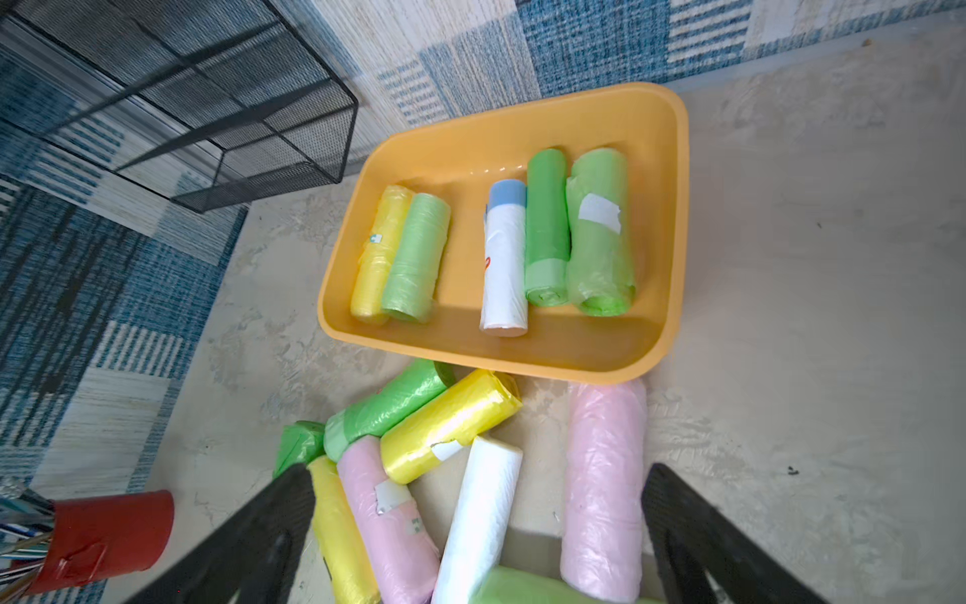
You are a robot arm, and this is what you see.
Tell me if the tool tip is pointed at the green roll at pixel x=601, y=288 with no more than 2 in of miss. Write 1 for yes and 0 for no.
0
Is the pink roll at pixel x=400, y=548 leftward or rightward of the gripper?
The answer is left.
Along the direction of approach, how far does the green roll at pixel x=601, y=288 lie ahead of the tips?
About 17.8 cm along the axis.
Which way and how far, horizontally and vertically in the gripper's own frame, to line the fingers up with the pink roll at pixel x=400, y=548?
The in-plane displacement from the gripper axis to the pink roll at pixel x=400, y=548 amounts to 6.5 cm to the left and 21.1 cm down.
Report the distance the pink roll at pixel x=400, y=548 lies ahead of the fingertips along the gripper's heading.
Approx. 10.3 cm.
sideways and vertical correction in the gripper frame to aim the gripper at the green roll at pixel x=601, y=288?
It's 9.5 cm to the right and 2.2 cm down in the gripper's frame.
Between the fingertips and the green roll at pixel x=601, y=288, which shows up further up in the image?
The green roll at pixel x=601, y=288 is further up in the image.
